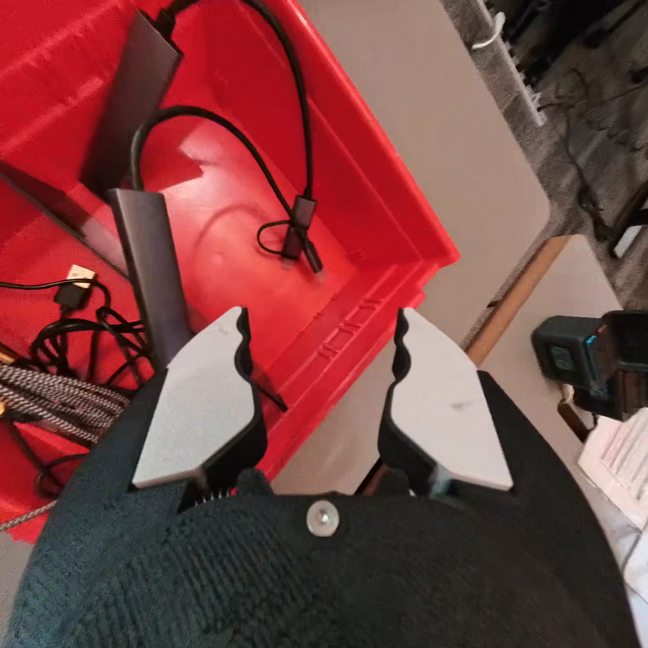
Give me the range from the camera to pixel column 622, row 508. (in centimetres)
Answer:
46.2
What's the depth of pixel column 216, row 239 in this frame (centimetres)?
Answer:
21.6
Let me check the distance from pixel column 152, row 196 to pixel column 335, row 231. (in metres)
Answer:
0.143
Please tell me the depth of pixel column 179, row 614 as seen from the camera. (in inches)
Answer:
1.5
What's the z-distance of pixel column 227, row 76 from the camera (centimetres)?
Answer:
18.3
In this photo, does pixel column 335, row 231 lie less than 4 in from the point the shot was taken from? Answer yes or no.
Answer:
no
